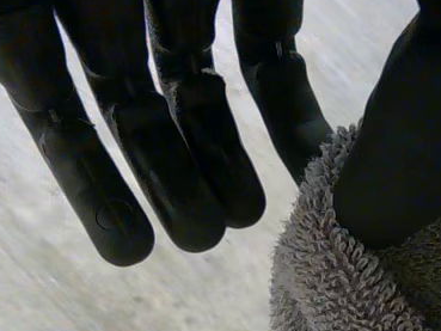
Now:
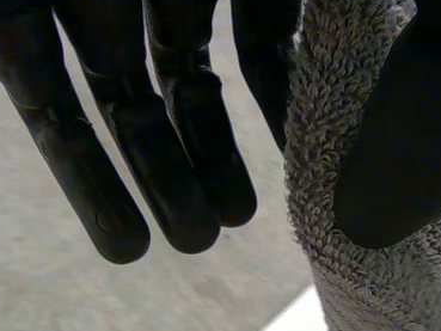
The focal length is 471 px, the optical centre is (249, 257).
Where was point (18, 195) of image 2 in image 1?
out of view
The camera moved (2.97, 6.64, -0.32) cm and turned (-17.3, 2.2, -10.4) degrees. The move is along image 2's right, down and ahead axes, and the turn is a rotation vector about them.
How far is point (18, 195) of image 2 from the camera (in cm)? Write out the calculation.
Same point in image 1: out of view, so can't triangulate
Depth ≈ 59.6 cm
